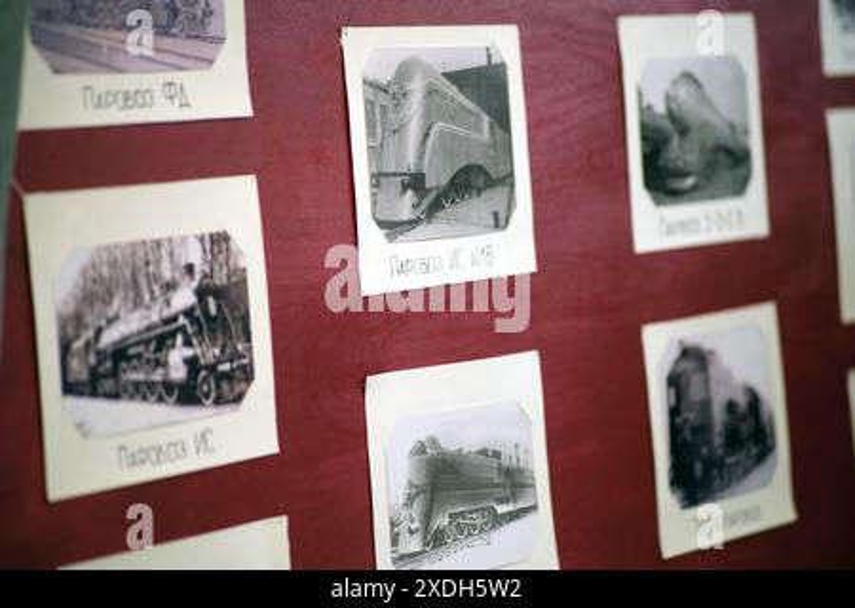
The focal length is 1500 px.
Question: width of the white photo border located at x=147, y=223? (in millimeters)
Answer: 111mm.

Question: width of the rectangular photograph located at x=151, y=333? (in millimeters)
Answer: 112mm.

Question: width of the photograph of steam locomotive located at x=154, y=331? (in millimeters)
Answer: 99mm.

